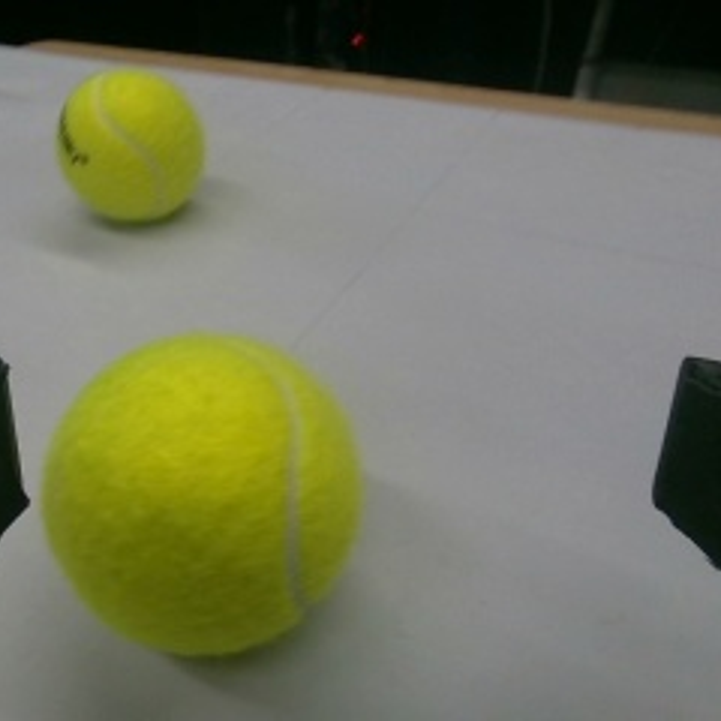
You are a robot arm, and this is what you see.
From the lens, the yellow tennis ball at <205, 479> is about 115 mm away.
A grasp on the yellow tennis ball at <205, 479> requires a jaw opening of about 61 mm.
